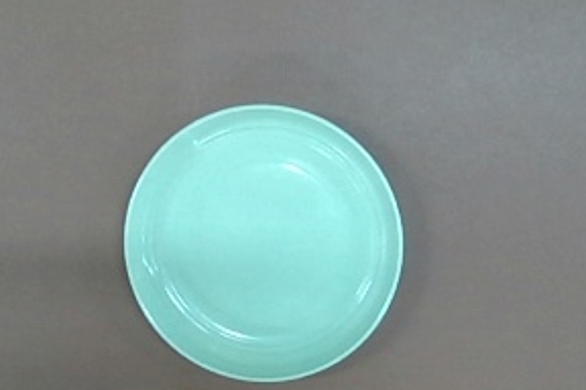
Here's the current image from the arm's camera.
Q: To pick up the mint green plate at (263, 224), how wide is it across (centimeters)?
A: I'd estimate 19.7cm.
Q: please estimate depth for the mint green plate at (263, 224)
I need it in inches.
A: 22.8in, roughly.
